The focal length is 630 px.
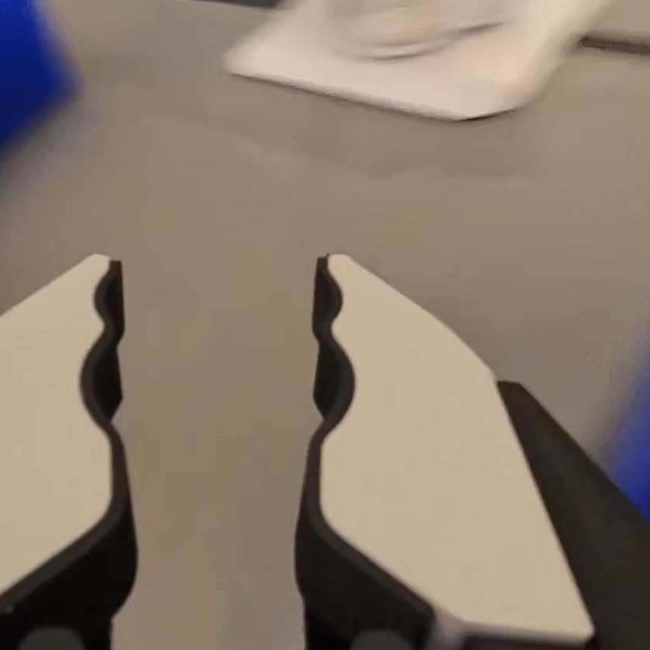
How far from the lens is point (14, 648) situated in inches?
2.39

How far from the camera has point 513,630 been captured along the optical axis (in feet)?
0.217

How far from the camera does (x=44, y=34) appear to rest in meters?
0.481

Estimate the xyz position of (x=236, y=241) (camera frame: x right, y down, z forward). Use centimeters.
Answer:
(-5.9, -5.3, 38.7)

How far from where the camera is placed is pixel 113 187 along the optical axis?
43.8 cm

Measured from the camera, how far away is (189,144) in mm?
456

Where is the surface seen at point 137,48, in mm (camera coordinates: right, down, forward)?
(-180, -260, 560)

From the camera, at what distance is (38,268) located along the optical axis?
39.8 centimetres

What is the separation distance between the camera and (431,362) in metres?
0.100

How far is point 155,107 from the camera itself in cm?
49.4

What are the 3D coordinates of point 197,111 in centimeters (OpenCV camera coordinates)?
(-10.5, -16.9, 48.0)

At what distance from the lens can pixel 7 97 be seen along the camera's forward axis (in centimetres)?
47.2
